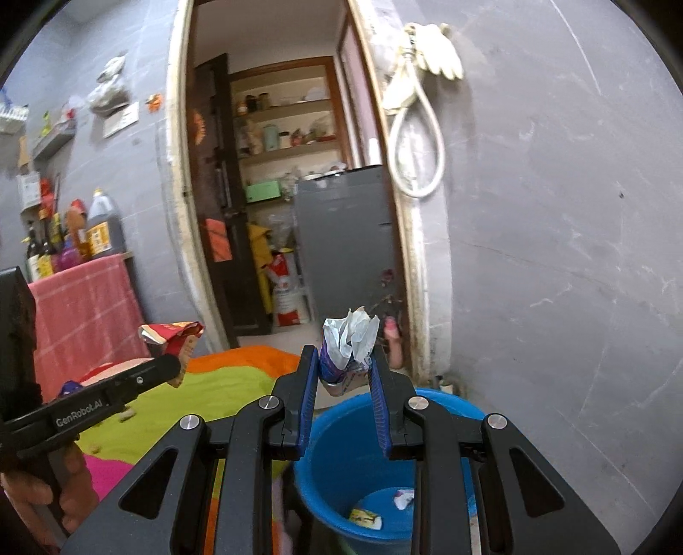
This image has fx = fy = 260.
- camera depth of the spot at pixel (x=445, y=140) (centimetres): 65.7
- straight-line distance the spot at pixel (x=209, y=390) to the spot at pixel (x=398, y=322) (centimetres): 88.2
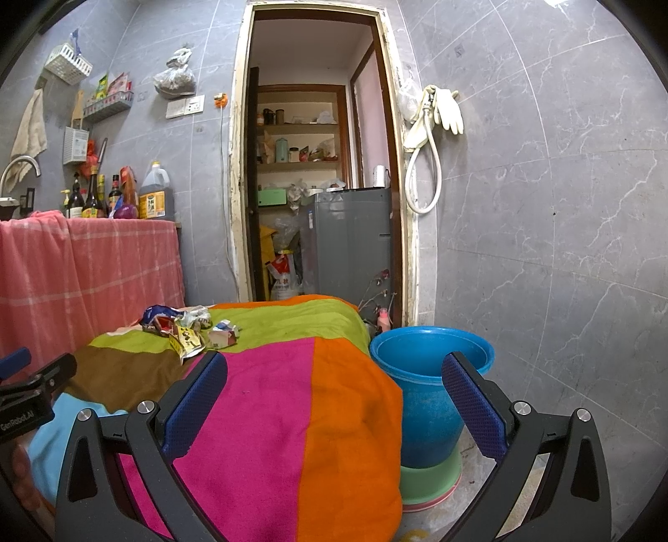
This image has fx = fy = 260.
- camera depth of the spot at pixel (x=253, y=427) (centimetres): 20.9
- straight-line distance the spot at pixel (x=272, y=229) to the spot at pixel (x=253, y=427) (centimetres): 179.2
